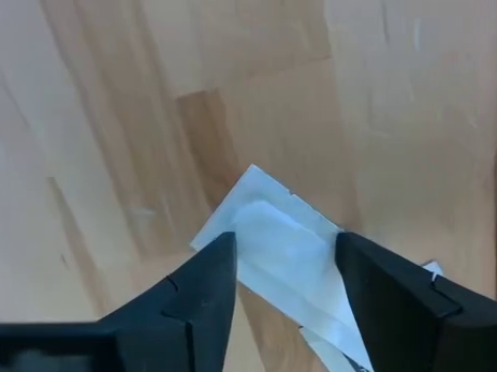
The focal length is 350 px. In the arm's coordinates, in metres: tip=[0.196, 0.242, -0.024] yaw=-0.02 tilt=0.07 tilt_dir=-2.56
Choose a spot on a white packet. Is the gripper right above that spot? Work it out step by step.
White packet: at (278, 252)
Where the gripper would land: (299, 250)
Gap right in the picture ≈ -0.005 m
Gap up in the picture ≈ 0.012 m
Picture right, in the arm's axes = (cos(yaw), sin(yaw)) = (cos(-0.02), sin(-0.02)) = (1.000, -0.020)
Picture up, in the arm's axes = (-sin(yaw), cos(yaw)) = (0.020, 1.000)
Move = gap right · picture right + gap up · picture up = -0.005 · (1.000, -0.020) + 0.012 · (0.020, 1.000) = (-0.005, 0.012) m
New position = tip + move = (0.196, 0.242) + (-0.005, 0.012) = (0.191, 0.254) m
Distance to move = √((-0.005)² + 0.012²) = 0.013 m
Lined up (within 0.02 m)? 0.013 < 0.02, so yes
